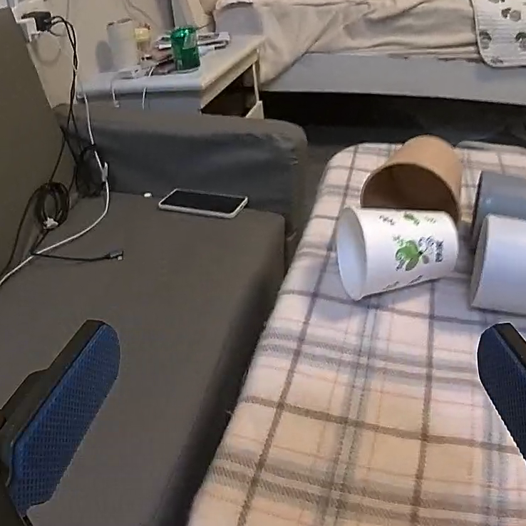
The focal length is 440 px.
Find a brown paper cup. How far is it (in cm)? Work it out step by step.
Position in the image: (417, 174)
Edge pixels: (378, 167), (461, 183)
Size in pixels = sqrt((461 - 378)^2 + (183 - 167)^2) = 85 px
Actual size: about 7.1 cm
Distance = focal length * actual size / size in pixels = 440 * 7.1 / 85 = 36.8 cm
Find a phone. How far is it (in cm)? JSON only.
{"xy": [203, 204], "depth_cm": 82.1}
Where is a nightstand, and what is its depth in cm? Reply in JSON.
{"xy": [178, 82], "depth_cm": 99.0}
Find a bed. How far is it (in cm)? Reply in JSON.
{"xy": [456, 35], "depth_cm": 128.6}
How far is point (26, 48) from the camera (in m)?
0.738
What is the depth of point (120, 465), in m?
0.400
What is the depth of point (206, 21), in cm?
146.5
